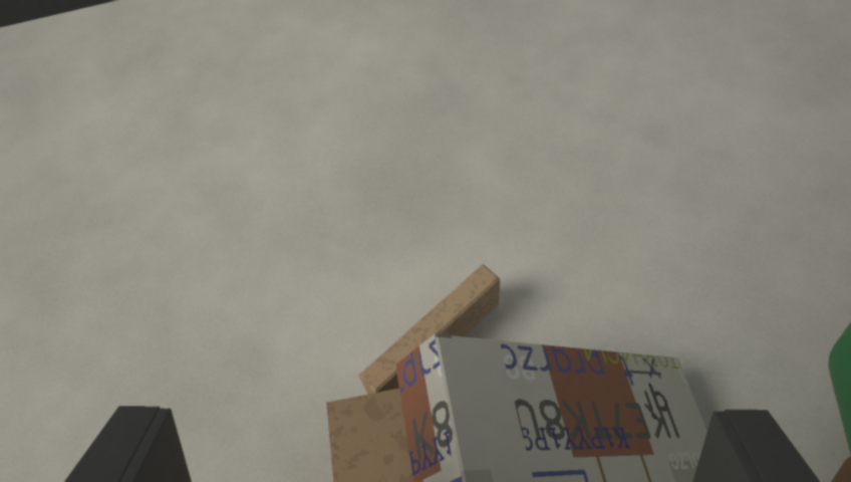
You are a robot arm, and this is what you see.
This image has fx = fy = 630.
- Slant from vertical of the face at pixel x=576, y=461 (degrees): 54
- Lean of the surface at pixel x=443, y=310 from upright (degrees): 89
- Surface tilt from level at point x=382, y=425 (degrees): 0
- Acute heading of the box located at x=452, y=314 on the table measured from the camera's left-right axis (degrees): 43
